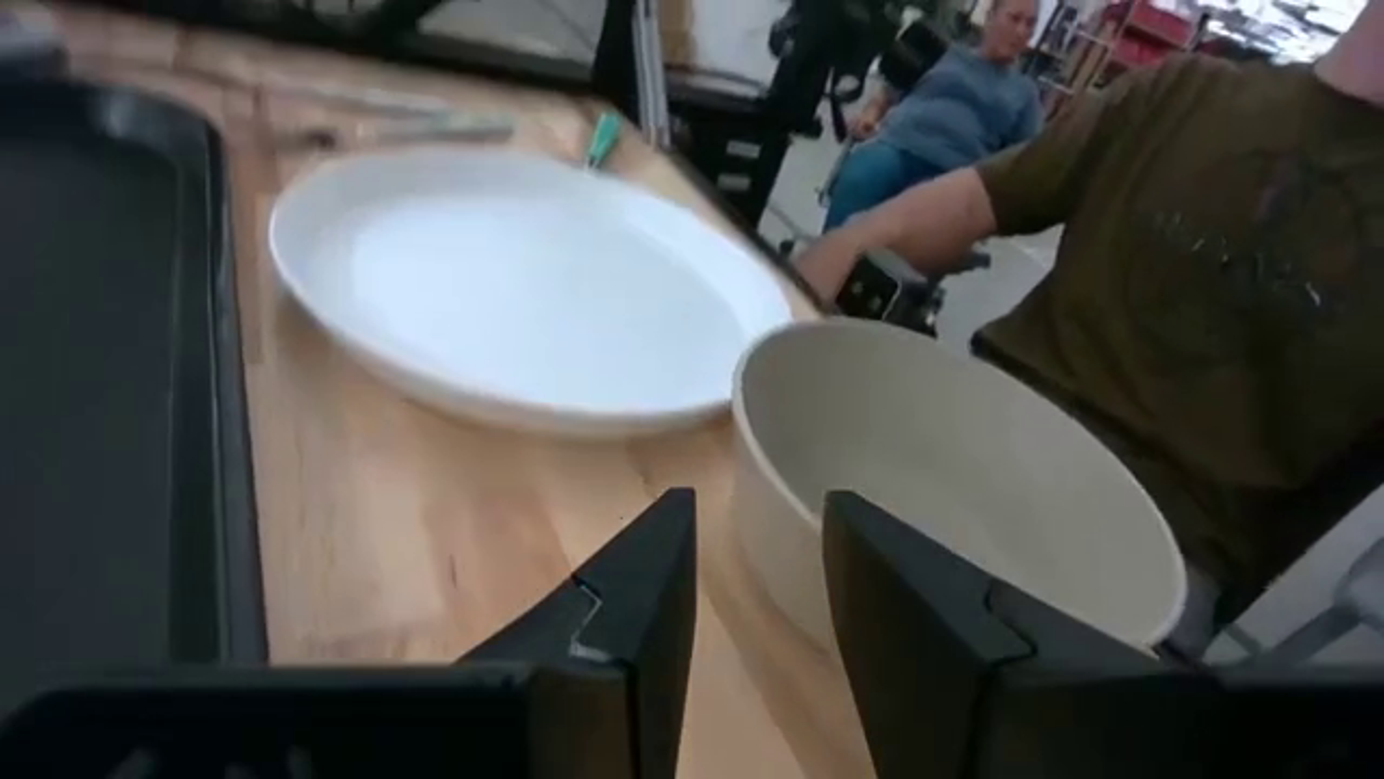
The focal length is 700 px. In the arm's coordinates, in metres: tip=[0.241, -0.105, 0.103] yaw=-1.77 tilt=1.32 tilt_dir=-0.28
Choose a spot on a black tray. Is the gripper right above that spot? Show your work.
Black tray: pixel (126, 509)
Going straight down, the gripper lands: below the image
Gap right in the image: about -0.160 m
Gap up in the image: about 0.079 m
Image right, in the arm's axes = (cos(yaw), sin(yaw)) = (cos(-1.77), sin(-1.77)) = (-0.198, -0.980)
Image up, in the arm's axes = (-sin(yaw), cos(yaw)) = (0.980, -0.198)
Move = gap right * image right + gap up * image up = -0.160 * (-0.198, -0.980) + 0.079 * (0.980, -0.198) = (0.109, 0.141) m
New position = tip + move = (0.241, -0.105) + (0.109, 0.141) = (0.350, 0.036) m
Length of the move = sqrt(0.109^2 + 0.141^2) = 0.178 m
Lined up (within 0.02 m)? 0.178 >= 0.02, so no
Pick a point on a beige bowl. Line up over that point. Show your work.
Beige bowl: pixel (881, 418)
Going straight down, the gripper lands: below the image
Gap right in the image: about 0.108 m
Gap up in the image: about 0.188 m
Image right, in the arm's axes = (cos(yaw), sin(yaw)) = (cos(-1.77), sin(-1.77)) = (-0.198, -0.980)
Image up, in the arm's axes = (-sin(yaw), cos(yaw)) = (0.980, -0.198)
Move = gap right * image right + gap up * image up = 0.108 * (-0.198, -0.980) + 0.188 * (0.980, -0.198) = (0.163, -0.143) m
New position = tip + move = (0.241, -0.105) + (0.163, -0.143) = (0.404, -0.248) m
Length of the move = sqrt(0.163^2 + (-0.143)^2) = 0.217 m
Already lined up (within 0.02 m)? 0.217 >= 0.02, so no
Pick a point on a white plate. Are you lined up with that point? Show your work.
White plate: pixel (530, 293)
Going straight down, the gripper lands: below the image
Gap right in the image: about -0.070 m
Gap up in the image: about 0.266 m
Image right, in the arm's axes = (cos(yaw), sin(yaw)) = (cos(-1.77), sin(-1.77)) = (-0.198, -0.980)
Image up, in the arm's axes = (-sin(yaw), cos(yaw)) = (0.980, -0.198)
Move = gap right * image right + gap up * image up = -0.070 * (-0.198, -0.980) + 0.266 * (0.980, -0.198) = (0.275, 0.016) m
New position = tip + move = (0.241, -0.105) + (0.275, 0.016) = (0.516, -0.089) m
Length of the move = sqrt(0.275^2 + 0.016^2) = 0.275 m
Lined up (within 0.02 m)? 0.275 >= 0.02, so no
